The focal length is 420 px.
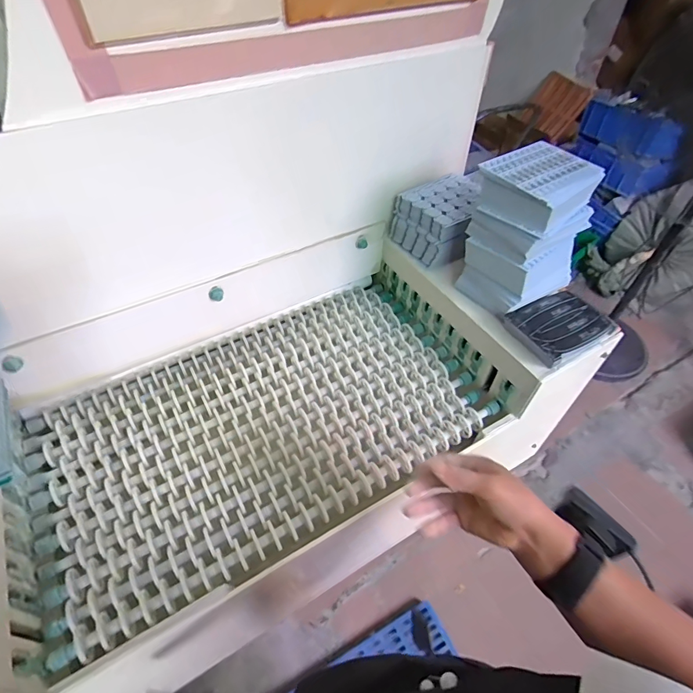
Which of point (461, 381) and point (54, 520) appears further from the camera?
point (461, 381)

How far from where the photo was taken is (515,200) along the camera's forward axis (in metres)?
0.57

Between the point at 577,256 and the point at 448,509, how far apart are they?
1882 millimetres

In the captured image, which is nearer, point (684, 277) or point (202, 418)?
point (202, 418)

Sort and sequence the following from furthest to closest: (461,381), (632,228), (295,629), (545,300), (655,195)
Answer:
(632,228), (655,195), (295,629), (461,381), (545,300)

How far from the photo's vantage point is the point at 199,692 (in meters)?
1.12

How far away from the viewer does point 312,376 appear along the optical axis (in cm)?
74.0

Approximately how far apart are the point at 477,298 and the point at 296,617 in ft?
3.54

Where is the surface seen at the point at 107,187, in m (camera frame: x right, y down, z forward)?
(-0.338, -0.224, 0.596)

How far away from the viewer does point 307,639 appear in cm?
121.5

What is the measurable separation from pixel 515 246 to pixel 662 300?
1474 mm

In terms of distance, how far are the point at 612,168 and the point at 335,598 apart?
199.8 cm

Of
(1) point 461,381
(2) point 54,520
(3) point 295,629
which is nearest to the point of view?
(2) point 54,520

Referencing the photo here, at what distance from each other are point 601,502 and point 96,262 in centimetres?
154.6

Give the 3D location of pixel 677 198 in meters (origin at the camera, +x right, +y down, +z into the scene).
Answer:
(1.082, -0.483, 1.380)

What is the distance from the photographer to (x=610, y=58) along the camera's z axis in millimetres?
1885

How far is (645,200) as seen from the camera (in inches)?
61.43

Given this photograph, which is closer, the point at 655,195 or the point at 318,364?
the point at 318,364

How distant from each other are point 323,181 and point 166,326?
37.8 centimetres

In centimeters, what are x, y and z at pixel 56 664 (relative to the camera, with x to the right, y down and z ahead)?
(-32.2, 35.4, 46.9)

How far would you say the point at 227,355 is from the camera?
76.7 cm

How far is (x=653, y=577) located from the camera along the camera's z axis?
1.31 metres

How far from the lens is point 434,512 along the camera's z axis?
43.7 cm
